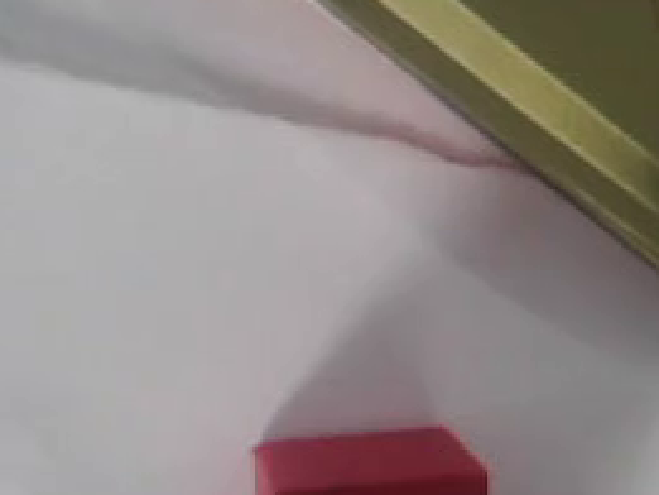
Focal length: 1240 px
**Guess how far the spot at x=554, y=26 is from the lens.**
Estimated at 13 cm.

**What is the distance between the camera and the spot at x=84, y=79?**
The depth is 12 cm.

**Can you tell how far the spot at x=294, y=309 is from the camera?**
13 cm, roughly.

